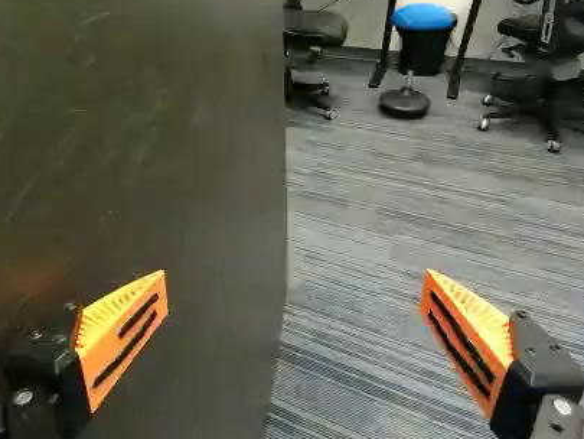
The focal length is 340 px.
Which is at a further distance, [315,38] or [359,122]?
[359,122]

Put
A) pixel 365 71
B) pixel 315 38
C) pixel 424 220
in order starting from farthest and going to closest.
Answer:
pixel 365 71 > pixel 315 38 > pixel 424 220

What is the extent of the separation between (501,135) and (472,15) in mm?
960

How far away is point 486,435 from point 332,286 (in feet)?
1.900

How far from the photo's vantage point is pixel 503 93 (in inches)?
90.24

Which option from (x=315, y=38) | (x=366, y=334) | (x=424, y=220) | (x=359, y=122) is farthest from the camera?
(x=359, y=122)

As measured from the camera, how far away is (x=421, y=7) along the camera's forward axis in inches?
71.10

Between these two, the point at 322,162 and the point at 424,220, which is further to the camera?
the point at 322,162

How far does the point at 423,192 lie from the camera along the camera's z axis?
160.7 centimetres

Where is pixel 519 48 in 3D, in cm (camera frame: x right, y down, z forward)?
(125.3, -94.6, 185.2)

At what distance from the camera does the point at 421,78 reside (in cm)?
260.5

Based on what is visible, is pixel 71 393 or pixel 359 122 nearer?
pixel 71 393

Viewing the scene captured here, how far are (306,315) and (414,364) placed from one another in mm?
352

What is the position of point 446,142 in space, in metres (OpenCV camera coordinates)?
(0.871, -0.443, 1.933)

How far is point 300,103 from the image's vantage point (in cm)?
232.6

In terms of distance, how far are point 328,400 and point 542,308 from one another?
78.9 centimetres

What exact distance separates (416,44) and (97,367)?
228.8cm

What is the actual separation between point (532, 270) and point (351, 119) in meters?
1.304

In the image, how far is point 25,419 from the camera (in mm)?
99

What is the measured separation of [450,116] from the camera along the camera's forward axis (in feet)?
7.086

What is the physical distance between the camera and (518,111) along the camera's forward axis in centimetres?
207.2

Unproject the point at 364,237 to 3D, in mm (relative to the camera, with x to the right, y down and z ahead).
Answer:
(292, 68, 1407)

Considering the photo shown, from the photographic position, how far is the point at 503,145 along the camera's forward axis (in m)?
1.904
